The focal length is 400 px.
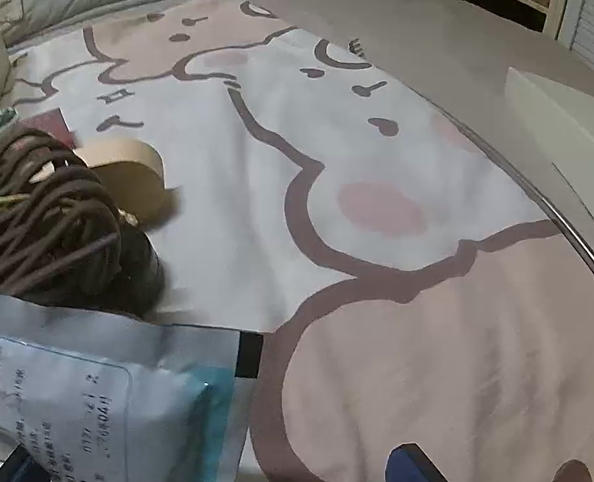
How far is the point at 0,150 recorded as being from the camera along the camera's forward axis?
127mm

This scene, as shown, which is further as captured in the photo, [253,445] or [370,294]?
[370,294]

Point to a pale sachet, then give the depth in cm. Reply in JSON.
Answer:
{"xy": [115, 418], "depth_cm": 7.2}

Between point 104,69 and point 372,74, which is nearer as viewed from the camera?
point 372,74

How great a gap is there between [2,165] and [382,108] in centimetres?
24.6

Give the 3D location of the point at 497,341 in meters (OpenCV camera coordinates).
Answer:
(0.083, 0.035, 0.143)

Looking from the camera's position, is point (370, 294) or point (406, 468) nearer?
point (406, 468)

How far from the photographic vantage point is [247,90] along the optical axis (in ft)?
0.96

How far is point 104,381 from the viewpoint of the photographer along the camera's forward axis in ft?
0.24

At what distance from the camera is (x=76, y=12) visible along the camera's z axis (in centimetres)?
62.3

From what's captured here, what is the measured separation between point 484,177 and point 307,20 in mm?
401

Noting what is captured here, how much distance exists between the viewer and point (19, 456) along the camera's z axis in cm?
7.3

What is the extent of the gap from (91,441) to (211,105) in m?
0.25

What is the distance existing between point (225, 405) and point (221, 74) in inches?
11.93

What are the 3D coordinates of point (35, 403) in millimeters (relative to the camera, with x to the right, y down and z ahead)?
(-62, 37, 74)

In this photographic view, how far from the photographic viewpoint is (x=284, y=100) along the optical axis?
0.28m

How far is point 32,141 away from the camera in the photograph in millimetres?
130

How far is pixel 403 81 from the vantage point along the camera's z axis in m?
0.34
